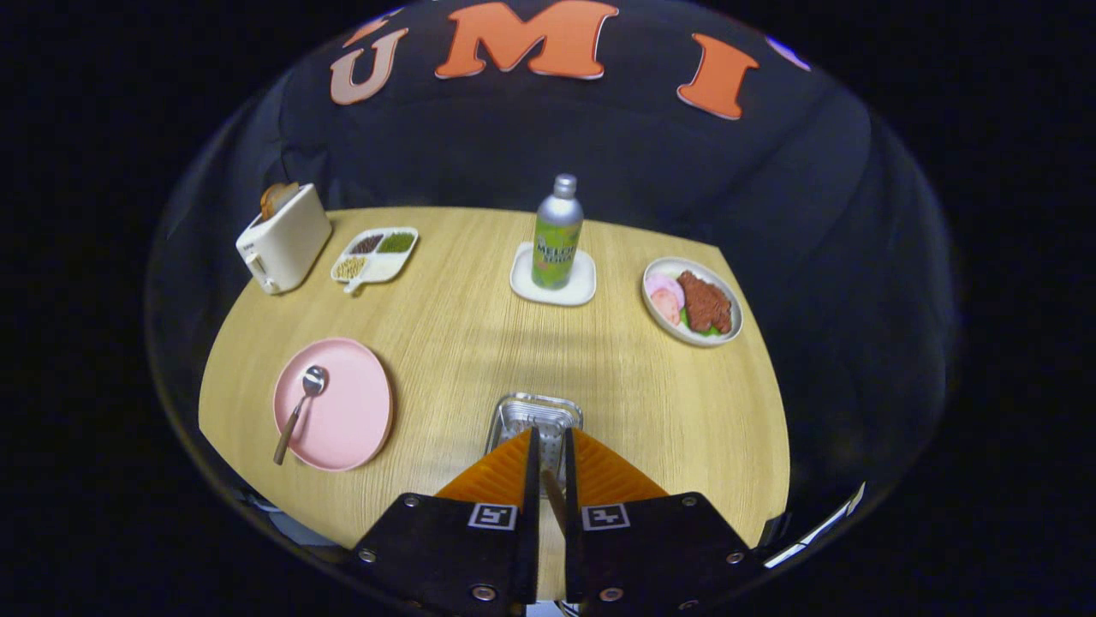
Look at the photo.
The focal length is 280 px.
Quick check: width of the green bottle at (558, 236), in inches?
About 2.3 in.

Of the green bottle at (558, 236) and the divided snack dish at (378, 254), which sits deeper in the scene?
That's the divided snack dish.

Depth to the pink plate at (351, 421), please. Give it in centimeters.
Depth: 26.4 cm.

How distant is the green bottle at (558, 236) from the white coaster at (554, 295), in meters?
Straight line: 0.117 m.

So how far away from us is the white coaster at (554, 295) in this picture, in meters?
Looks like 0.429 m.

